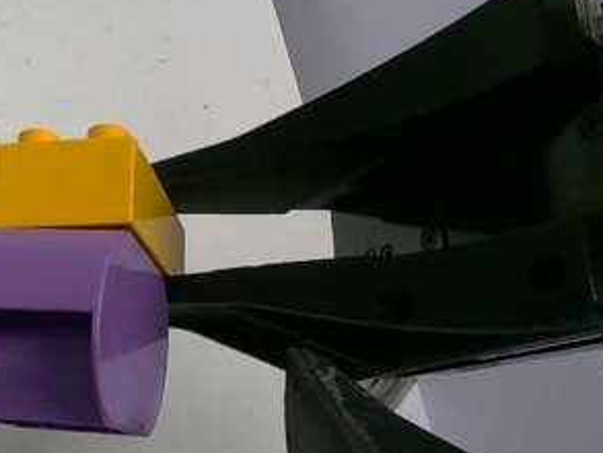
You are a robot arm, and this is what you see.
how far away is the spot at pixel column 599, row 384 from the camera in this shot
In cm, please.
76.0cm

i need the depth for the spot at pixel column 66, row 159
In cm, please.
16.5cm

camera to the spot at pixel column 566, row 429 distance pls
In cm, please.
78.2cm

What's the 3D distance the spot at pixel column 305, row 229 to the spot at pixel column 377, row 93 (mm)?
486mm

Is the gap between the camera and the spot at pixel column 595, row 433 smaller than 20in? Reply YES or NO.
NO

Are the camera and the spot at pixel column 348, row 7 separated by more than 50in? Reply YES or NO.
NO

